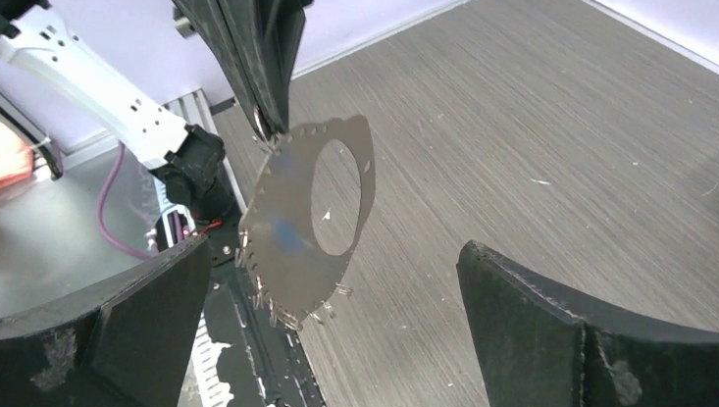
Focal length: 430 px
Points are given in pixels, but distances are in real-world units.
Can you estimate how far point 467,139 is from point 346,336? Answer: The distance is about 13.3 inches.
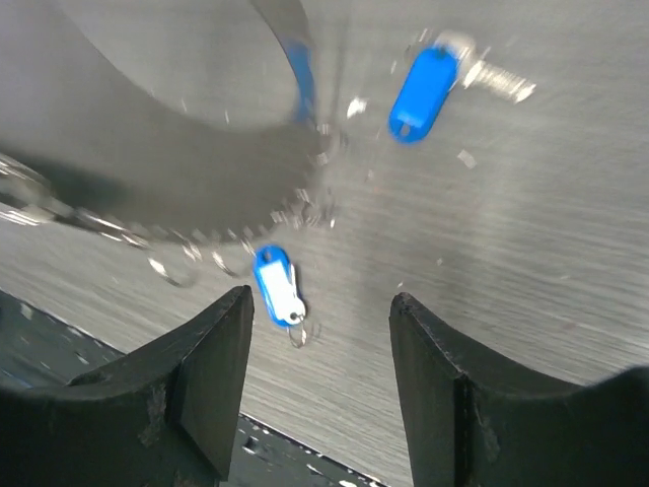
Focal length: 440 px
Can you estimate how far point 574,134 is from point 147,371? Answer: The distance is about 7.8 inches.
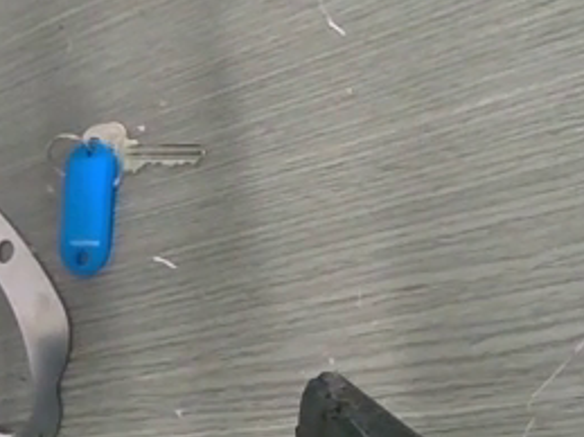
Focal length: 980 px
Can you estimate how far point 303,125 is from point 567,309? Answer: The distance is about 3.9 inches.
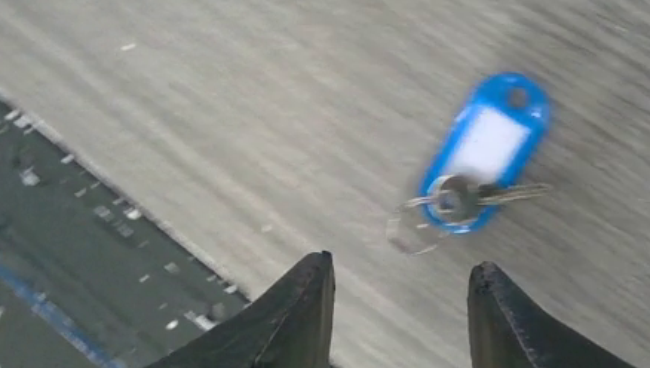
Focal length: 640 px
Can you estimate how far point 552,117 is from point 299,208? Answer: The distance is about 3.3 inches.
